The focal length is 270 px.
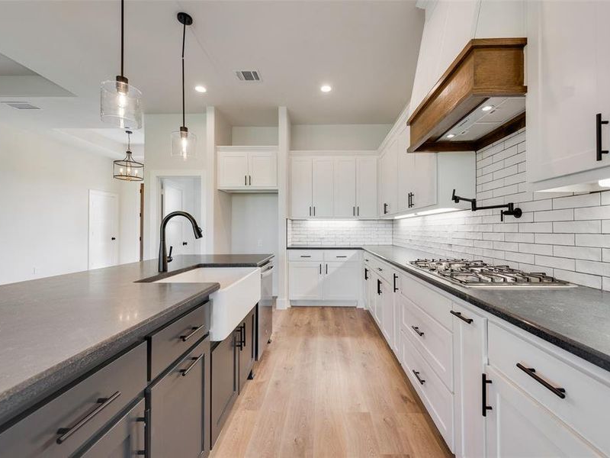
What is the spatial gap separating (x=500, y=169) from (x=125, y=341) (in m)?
2.29

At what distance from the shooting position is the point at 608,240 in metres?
1.14

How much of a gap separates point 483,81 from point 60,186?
756cm

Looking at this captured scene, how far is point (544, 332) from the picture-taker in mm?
742

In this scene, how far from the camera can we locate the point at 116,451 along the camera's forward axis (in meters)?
0.82

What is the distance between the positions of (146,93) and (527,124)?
4.36 metres

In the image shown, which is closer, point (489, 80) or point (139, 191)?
point (489, 80)

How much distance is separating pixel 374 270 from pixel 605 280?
2.27 metres

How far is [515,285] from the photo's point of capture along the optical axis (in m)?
1.27

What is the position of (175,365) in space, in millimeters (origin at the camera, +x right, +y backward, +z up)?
(-509, -1123, -542)

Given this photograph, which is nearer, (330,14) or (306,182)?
(330,14)

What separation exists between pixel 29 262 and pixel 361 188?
614 centimetres

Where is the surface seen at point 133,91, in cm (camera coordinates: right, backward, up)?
(-111, -186, 89)

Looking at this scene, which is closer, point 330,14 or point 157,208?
point 330,14

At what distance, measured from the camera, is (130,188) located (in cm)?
770

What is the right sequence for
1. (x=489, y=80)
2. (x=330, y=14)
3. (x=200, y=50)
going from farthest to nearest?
(x=200, y=50) → (x=330, y=14) → (x=489, y=80)

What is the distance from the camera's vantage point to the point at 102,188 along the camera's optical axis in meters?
7.05

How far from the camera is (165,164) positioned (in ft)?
14.8

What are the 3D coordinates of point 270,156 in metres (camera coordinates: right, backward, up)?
(-0.54, -4.45, 1.17)

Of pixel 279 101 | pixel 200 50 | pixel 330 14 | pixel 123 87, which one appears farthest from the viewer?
pixel 279 101

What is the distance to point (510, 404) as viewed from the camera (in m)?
0.92

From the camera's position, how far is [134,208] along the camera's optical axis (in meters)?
7.66

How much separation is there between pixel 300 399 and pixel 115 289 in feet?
4.77
